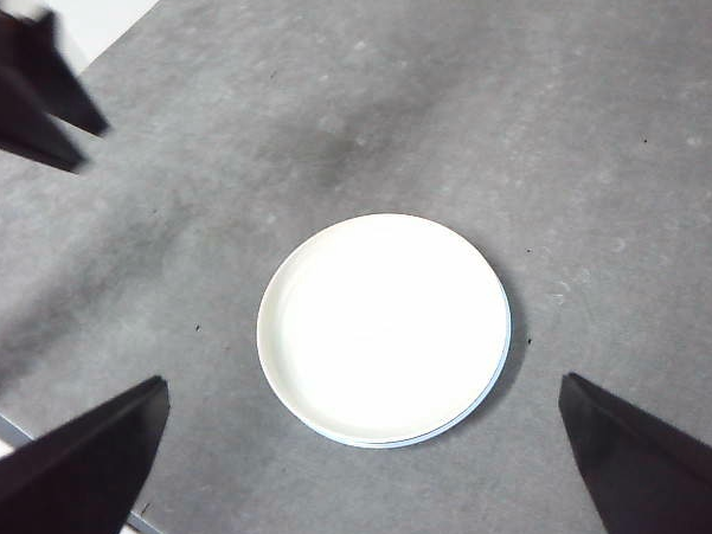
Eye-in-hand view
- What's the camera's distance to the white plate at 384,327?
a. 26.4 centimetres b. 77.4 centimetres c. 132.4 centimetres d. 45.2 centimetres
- d
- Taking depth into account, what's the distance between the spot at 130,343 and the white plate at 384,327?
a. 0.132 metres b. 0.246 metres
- b
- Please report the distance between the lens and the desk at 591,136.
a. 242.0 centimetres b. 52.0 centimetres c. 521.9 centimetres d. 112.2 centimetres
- b
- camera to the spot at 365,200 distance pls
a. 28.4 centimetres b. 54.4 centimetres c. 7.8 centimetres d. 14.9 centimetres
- b
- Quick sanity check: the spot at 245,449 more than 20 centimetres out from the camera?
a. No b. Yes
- b
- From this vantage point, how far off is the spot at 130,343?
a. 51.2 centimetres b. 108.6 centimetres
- a
